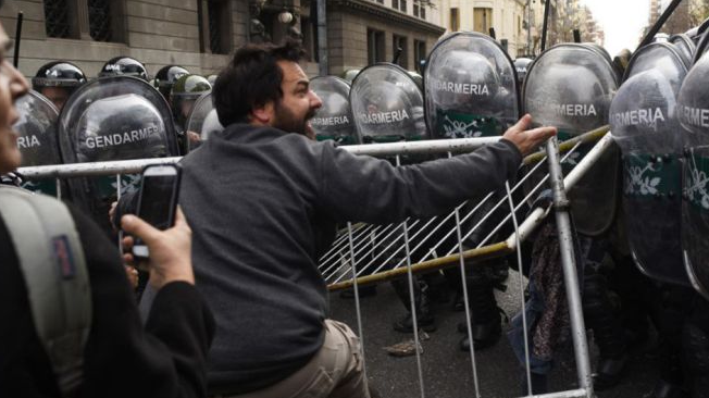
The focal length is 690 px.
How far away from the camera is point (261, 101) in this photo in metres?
2.13

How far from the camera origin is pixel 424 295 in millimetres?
5150

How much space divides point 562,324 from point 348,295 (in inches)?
118

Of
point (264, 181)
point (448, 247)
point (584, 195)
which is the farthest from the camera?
point (448, 247)

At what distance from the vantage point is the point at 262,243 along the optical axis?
74.0 inches

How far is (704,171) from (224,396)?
1675mm

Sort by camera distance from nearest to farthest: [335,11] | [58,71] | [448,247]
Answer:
[448,247] → [58,71] → [335,11]

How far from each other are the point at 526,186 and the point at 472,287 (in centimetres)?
94

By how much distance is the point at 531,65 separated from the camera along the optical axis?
4116 mm

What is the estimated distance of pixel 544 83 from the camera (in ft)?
13.1

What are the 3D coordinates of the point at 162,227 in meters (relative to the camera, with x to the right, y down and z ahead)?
(-0.39, 0.06, 1.42)

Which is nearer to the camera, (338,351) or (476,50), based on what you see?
(338,351)

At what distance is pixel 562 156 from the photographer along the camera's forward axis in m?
3.58

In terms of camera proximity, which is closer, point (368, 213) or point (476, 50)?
point (368, 213)

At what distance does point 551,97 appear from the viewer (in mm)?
3946

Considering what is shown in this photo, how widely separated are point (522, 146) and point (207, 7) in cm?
2082

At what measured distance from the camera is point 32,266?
907mm

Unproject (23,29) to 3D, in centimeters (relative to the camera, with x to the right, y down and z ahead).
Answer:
(-665, -340, 1432)

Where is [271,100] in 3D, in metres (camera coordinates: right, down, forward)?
(-0.25, -0.30, 2.13)

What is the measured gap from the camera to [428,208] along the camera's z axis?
6.71 ft

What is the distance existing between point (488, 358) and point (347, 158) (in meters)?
2.67

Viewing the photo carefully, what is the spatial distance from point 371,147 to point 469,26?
212 ft

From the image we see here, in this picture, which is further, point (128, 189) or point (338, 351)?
point (128, 189)
